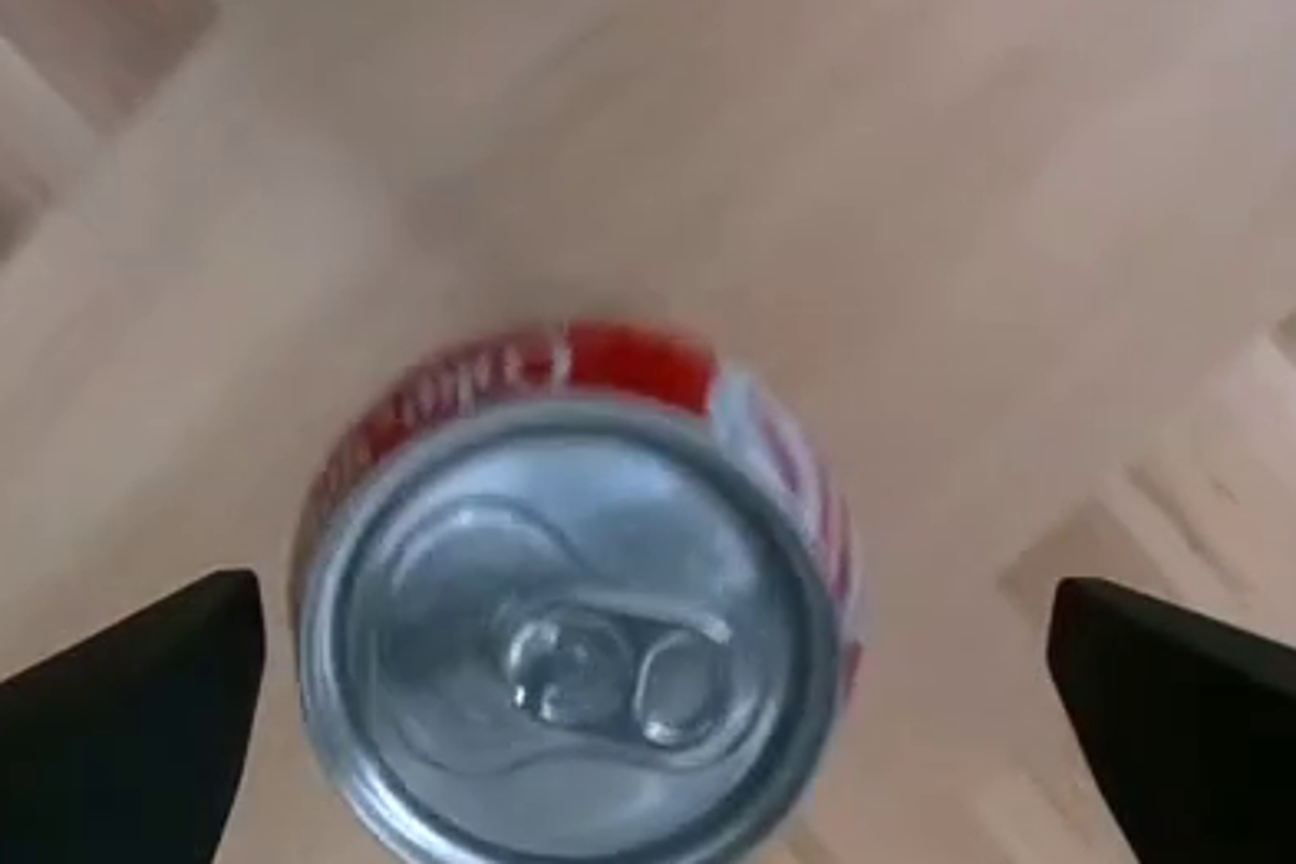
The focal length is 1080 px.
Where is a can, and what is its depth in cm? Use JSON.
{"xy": [575, 545], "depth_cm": 10.2}
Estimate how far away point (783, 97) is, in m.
0.213
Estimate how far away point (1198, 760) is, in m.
0.086
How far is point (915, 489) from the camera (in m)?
0.225
